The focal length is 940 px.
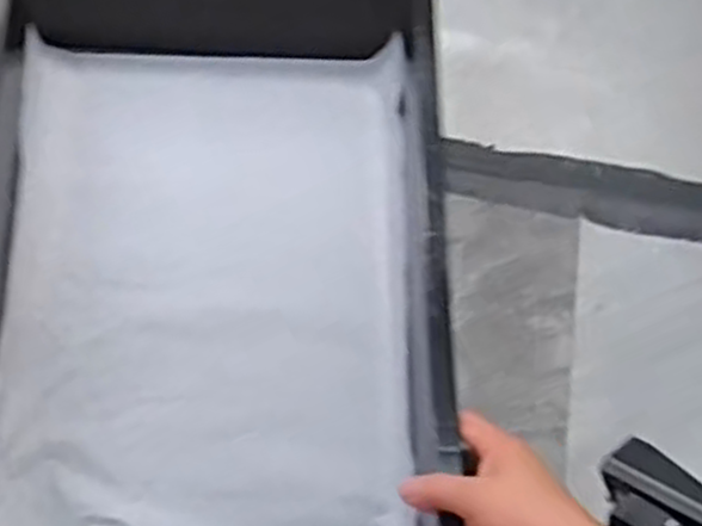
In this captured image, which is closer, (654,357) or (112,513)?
(112,513)

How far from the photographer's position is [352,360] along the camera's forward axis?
667 millimetres

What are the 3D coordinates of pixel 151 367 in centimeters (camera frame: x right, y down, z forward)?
(-14.0, 7.4, 64.9)

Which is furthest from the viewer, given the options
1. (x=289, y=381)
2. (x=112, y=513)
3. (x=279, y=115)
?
(x=279, y=115)

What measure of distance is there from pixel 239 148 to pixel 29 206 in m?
0.162

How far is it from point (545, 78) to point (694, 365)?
0.881 ft

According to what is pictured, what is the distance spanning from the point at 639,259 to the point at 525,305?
97 millimetres

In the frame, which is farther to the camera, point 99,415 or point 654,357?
point 654,357

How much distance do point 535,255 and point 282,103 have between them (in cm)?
22.9

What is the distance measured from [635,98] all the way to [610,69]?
3.3 centimetres

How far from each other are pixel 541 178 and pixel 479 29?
14.5 centimetres

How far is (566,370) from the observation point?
698mm

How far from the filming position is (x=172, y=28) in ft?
2.379

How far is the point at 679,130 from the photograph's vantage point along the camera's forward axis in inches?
30.69

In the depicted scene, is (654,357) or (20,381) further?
(654,357)

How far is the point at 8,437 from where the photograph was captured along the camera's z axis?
60.2 cm

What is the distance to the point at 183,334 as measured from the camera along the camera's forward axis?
665mm

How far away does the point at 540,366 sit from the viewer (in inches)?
27.50

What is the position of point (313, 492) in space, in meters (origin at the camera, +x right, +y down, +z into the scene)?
(-0.026, 0.155, 0.625)

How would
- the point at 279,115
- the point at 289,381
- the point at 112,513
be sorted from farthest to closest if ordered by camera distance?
the point at 279,115, the point at 289,381, the point at 112,513

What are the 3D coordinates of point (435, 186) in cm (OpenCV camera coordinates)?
(5.5, -5.0, 62.9)

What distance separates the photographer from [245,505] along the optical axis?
2.028 ft

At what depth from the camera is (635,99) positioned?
31.41 inches
